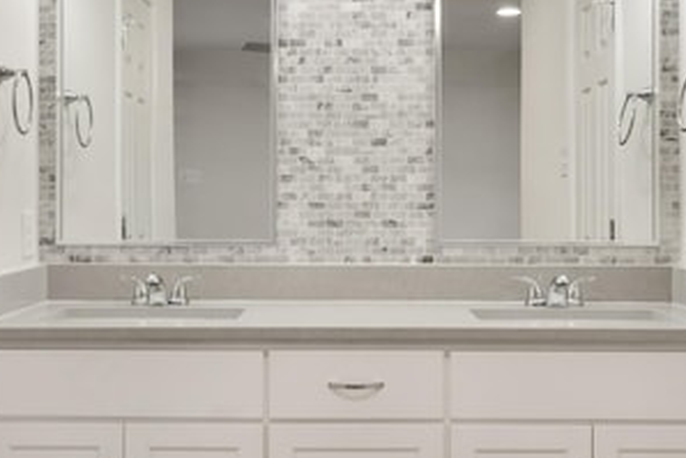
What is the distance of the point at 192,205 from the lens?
3105 mm

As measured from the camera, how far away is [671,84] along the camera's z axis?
120 inches

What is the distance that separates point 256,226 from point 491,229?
0.65 meters

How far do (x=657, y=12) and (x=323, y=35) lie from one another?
90 cm

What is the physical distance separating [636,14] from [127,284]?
61.7 inches

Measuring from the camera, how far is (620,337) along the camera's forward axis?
2.44m

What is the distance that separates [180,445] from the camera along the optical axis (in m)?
2.47

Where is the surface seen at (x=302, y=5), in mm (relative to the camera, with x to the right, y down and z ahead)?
(-111, -612, 3113)

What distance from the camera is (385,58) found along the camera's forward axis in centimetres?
310

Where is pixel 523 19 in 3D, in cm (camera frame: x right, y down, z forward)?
(49, -57, 308)

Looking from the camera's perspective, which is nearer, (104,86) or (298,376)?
(298,376)

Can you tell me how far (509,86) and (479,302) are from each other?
1.95 feet

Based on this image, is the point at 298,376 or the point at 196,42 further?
the point at 196,42

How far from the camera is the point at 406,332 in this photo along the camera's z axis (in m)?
2.44

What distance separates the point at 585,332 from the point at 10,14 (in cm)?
161

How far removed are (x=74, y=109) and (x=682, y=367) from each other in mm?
1741

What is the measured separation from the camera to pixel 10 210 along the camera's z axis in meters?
2.82

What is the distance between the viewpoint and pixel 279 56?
3.11 meters

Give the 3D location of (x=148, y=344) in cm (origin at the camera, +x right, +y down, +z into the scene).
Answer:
(-43, 26, 248)

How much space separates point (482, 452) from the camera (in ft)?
8.07
